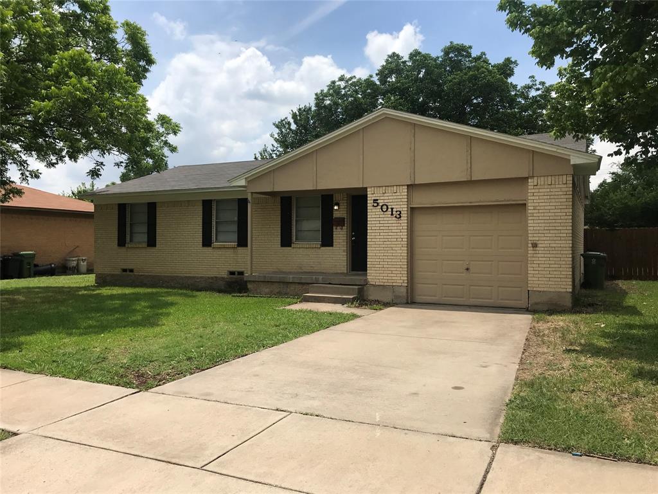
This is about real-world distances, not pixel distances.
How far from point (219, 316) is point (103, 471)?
6366 mm

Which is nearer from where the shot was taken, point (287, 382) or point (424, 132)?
point (287, 382)

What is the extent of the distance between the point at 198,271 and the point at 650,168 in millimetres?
12383

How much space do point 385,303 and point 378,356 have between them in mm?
5229

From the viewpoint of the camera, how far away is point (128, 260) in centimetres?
1691

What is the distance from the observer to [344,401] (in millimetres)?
4660

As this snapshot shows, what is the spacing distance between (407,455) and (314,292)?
9089 mm

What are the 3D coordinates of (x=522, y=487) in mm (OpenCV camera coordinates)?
(1192, 1482, 3000)

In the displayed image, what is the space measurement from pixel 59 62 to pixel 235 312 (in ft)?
22.2

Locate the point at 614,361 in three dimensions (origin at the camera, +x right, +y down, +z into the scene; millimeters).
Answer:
(3409, 1369, 5801)

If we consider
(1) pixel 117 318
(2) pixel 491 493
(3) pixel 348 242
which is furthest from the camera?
(3) pixel 348 242

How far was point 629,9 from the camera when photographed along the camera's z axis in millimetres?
6109

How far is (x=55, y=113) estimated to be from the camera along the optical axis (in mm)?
10570

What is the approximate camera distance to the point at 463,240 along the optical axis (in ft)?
36.5

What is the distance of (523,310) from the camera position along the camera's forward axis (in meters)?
10.3

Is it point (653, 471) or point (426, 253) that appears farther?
point (426, 253)

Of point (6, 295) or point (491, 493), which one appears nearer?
point (491, 493)

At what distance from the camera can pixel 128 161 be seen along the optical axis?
14281mm

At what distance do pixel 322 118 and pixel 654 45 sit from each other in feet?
99.7

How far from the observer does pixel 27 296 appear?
44.3 feet

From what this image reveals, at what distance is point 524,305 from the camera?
412 inches

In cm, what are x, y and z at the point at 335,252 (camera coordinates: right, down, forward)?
(19, 15, 1365)

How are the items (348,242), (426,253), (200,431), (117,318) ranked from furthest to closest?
1. (348,242)
2. (426,253)
3. (117,318)
4. (200,431)
